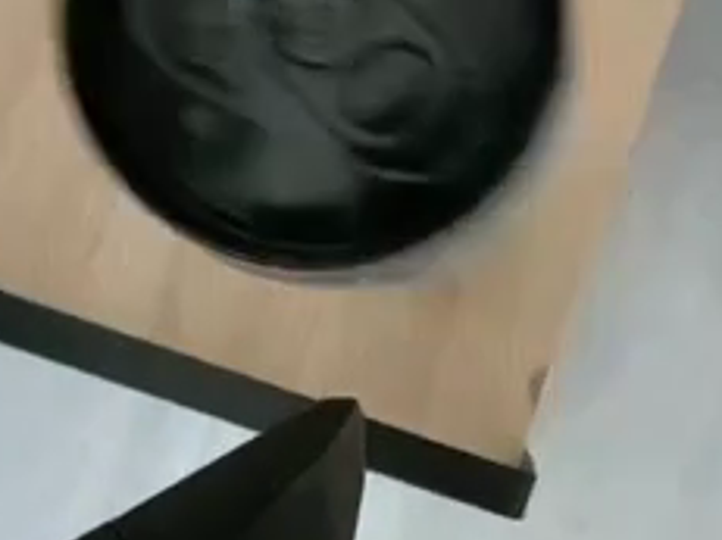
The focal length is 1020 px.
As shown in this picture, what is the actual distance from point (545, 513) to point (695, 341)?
0.300 ft

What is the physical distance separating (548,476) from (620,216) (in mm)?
108

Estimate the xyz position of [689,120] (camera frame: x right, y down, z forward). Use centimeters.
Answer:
(13.4, -6.1, 39.7)

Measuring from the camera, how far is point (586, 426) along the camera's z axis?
0.40 meters

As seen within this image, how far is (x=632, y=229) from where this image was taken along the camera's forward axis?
1.306 ft

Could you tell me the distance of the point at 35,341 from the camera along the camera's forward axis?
0.24 meters

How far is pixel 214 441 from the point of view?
0.42 m

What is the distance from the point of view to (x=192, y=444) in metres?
0.42

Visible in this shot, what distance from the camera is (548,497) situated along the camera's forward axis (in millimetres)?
398

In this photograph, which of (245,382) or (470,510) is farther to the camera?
(470,510)

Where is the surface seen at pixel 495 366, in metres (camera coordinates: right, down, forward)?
(0.035, 0.025, 0.255)

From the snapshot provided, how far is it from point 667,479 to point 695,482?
0.038 feet

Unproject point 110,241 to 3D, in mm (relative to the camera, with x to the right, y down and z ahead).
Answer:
(-61, -7, 270)

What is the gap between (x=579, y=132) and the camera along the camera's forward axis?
10.04 inches

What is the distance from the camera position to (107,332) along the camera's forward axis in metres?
0.24

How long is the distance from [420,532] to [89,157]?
20.8 centimetres

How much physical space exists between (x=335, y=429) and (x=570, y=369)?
1.030ft

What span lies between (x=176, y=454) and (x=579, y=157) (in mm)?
231

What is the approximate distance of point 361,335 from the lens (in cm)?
26.0
